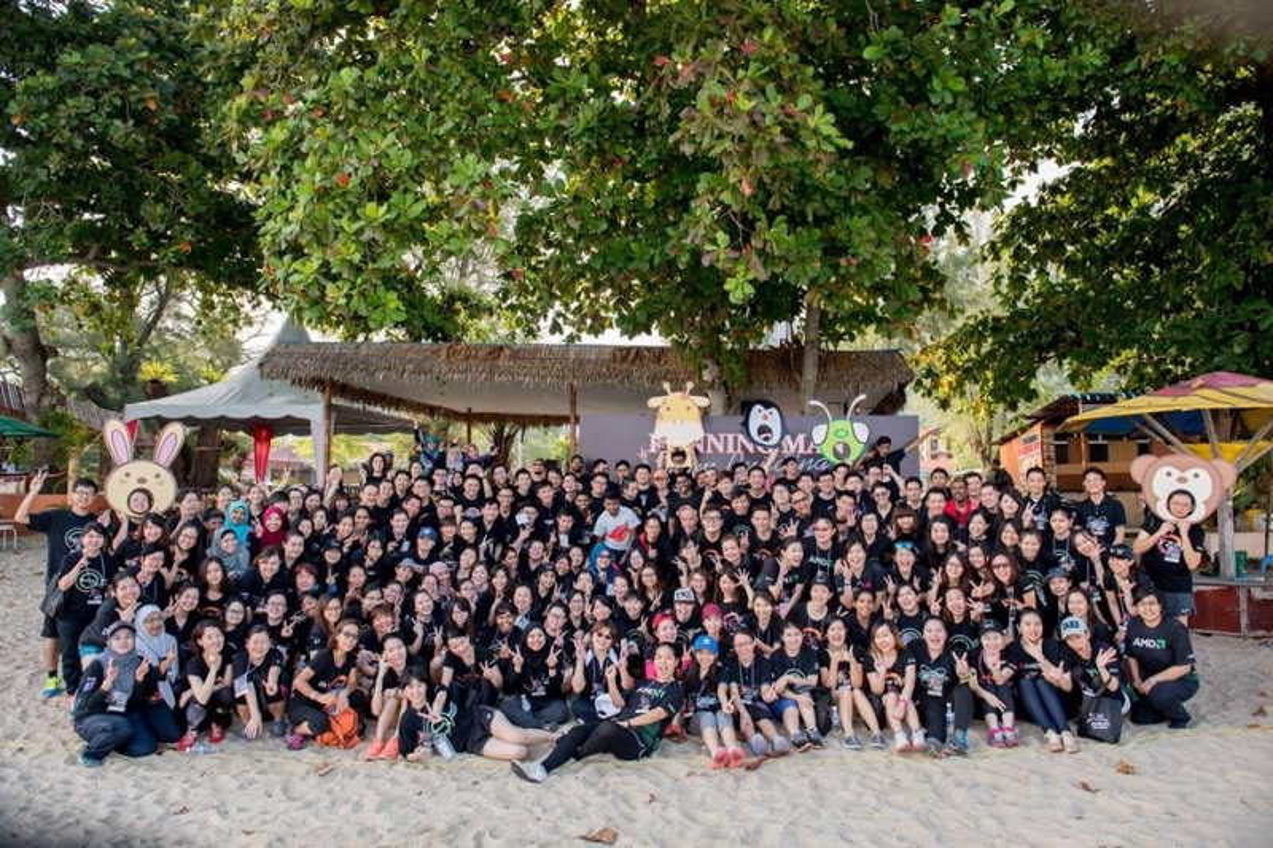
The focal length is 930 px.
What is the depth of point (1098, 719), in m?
6.12
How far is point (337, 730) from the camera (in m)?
6.27
